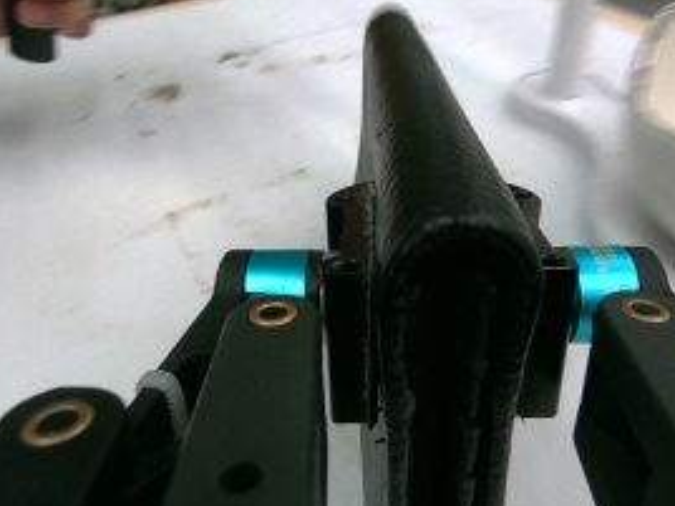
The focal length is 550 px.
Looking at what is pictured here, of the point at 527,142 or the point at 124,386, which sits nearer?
the point at 124,386

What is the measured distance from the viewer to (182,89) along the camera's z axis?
0.39 metres

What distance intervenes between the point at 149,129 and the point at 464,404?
320 mm

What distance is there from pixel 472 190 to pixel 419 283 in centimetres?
1.6

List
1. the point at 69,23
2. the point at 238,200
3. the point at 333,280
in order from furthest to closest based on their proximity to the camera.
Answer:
the point at 69,23, the point at 238,200, the point at 333,280

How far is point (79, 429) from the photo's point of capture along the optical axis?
0.06 metres

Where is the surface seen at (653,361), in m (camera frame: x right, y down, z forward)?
(0.038, 0.013, 0.062)

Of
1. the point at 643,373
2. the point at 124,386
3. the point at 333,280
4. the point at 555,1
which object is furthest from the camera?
the point at 555,1

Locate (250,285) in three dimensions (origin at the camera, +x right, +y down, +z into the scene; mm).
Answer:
(-14, 5, 91)

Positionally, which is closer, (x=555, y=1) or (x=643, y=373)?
(x=643, y=373)

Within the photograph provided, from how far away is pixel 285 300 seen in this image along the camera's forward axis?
0.08 metres

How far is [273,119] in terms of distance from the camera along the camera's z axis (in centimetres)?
34.5

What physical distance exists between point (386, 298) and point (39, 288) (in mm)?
224

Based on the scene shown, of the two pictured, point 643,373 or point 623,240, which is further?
point 623,240

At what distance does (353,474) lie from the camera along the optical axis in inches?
6.58

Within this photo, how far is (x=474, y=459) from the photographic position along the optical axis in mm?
79

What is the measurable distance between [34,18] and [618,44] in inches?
14.80

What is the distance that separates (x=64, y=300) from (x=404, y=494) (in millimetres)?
202

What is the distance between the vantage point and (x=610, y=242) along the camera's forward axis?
8.44 inches

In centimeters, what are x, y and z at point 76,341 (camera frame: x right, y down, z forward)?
(-10.1, 3.5, 22.3)

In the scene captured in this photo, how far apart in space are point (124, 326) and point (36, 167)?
0.15 m

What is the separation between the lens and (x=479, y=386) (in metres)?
0.07

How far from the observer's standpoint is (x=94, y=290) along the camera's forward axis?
24.4cm
